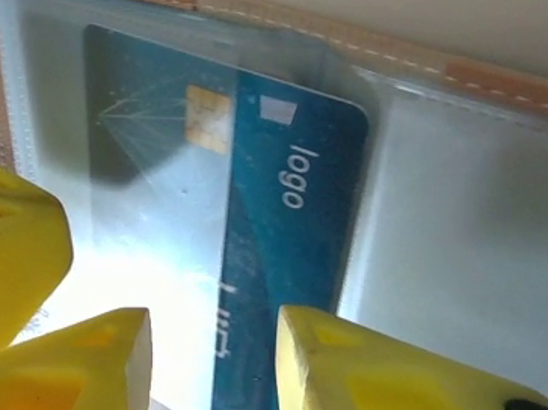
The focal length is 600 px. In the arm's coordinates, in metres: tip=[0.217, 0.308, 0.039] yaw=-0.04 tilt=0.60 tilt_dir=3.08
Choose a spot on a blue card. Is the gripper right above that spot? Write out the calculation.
Blue card: at (293, 216)
Where the gripper would land: (266, 280)
Gap right in the picture ≈ 0.003 m
Gap up in the picture ≈ 0.014 m
Picture right, in the arm's axes = (cos(yaw), sin(yaw)) = (cos(-0.04), sin(-0.04)) = (0.999, -0.040)
Picture up, in the arm's axes = (-sin(yaw), cos(yaw)) = (0.040, 0.999)
Move = gap right × picture right + gap up × picture up = 0.003 × (0.999, -0.040) + 0.014 × (0.040, 0.999) = (0.004, 0.014) m
Goal = tip + move = (0.217, 0.308) + (0.004, 0.014) = (0.221, 0.322) m
Distance to move = √(0.004² + 0.014²) = 0.015 m
Lined up (within 0.02 m)? 0.015 < 0.02, so yes
